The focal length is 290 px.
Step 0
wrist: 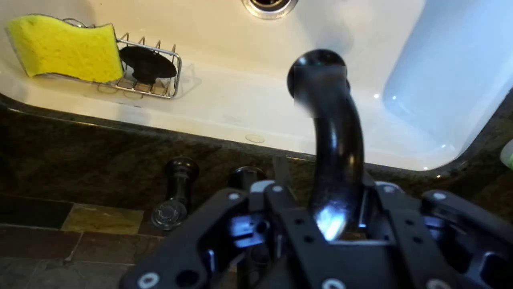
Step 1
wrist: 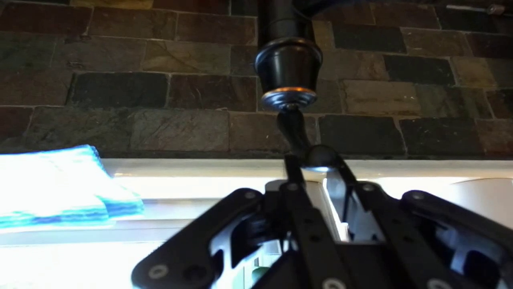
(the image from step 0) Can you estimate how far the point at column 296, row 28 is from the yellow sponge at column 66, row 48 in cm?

38.0 centimetres

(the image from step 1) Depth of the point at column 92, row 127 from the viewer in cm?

30.4 centimetres

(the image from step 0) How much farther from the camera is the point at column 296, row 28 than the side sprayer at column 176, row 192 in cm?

18.6 centimetres

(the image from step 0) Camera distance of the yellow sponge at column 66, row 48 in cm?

37.2 centimetres

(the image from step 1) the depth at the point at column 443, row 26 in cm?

42.0 centimetres

